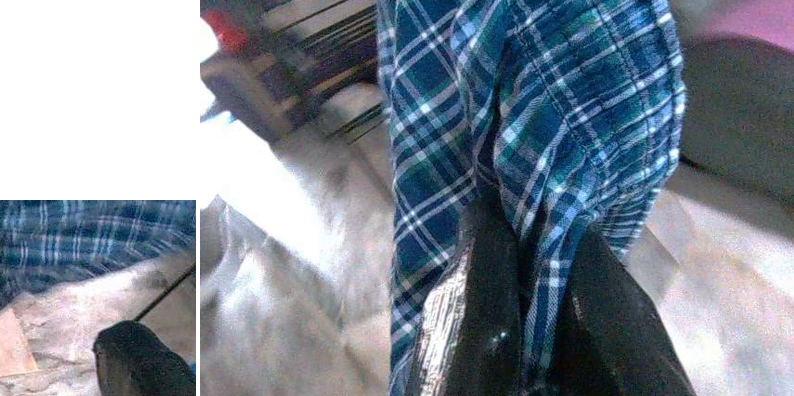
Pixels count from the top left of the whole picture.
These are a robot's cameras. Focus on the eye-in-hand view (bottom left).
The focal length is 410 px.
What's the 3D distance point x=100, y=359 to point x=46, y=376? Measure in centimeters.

102.6 centimeters

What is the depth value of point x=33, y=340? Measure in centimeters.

116.6 centimeters

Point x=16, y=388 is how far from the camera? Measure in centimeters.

102.4 centimeters

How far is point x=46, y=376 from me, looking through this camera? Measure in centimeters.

110.8 centimeters

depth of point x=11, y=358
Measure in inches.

42.4 inches

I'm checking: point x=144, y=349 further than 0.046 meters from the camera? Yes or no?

Yes

